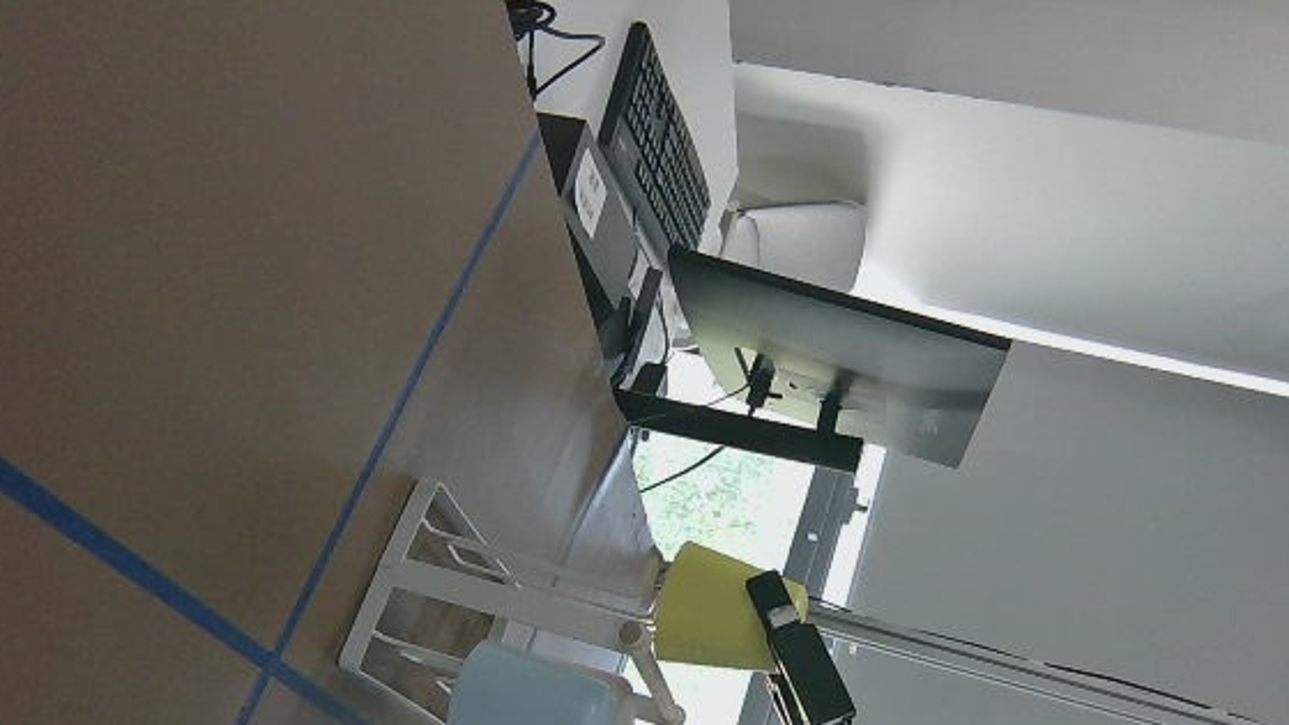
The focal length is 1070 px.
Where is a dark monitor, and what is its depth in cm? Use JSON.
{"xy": [882, 374], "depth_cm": 106.4}
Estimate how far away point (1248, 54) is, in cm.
204.7
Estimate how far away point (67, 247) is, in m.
0.38
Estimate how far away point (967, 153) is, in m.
2.27
